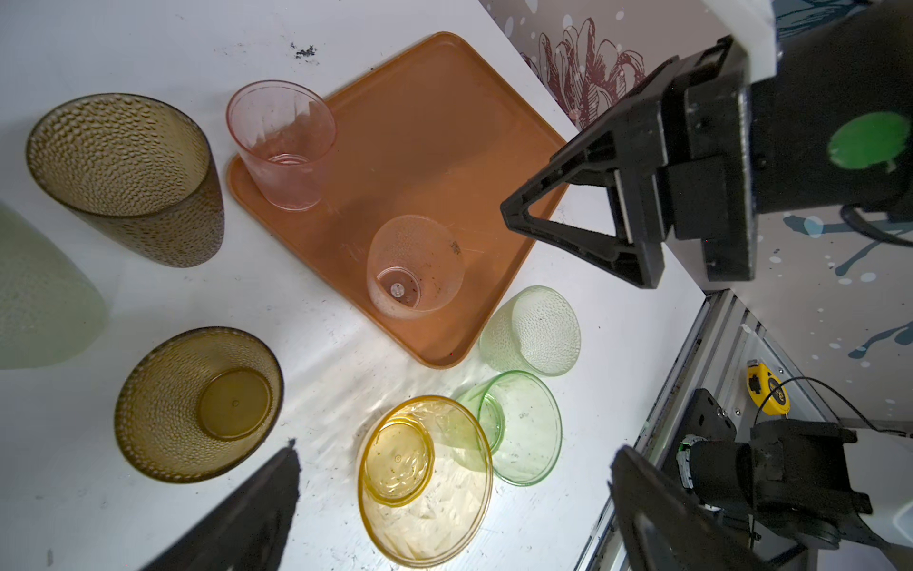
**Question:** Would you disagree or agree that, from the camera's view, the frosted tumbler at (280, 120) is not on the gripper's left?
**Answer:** Disagree

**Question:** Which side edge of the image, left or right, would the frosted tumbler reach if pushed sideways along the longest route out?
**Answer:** Right

